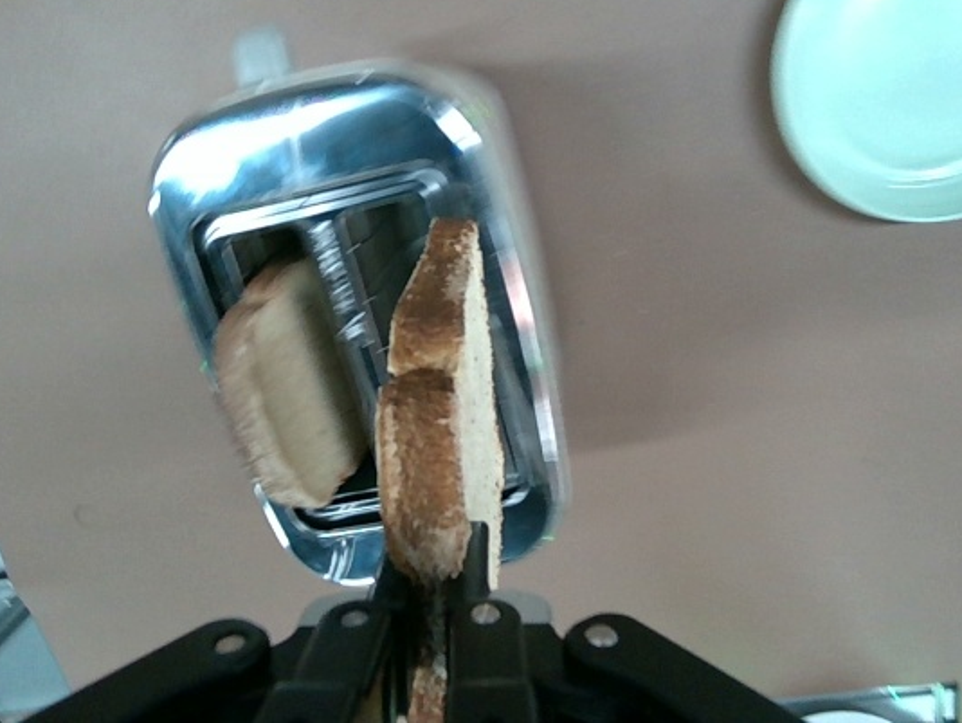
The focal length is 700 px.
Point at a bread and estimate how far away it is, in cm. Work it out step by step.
Pixel: (287, 399)
Edges: (254, 280), (318, 505)
Size in pixels = √((318 − 254)² + (505 − 280)²) = 234 px
Real size ≈ 10.1 cm
Depth = focal length × real size ÷ size in pixels = 700 × 10.1 ÷ 234 = 30.2 cm
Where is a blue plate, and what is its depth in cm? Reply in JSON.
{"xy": [916, 42], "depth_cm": 41.4}
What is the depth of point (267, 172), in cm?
28.7
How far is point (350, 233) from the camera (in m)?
0.30
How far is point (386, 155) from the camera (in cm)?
28.2
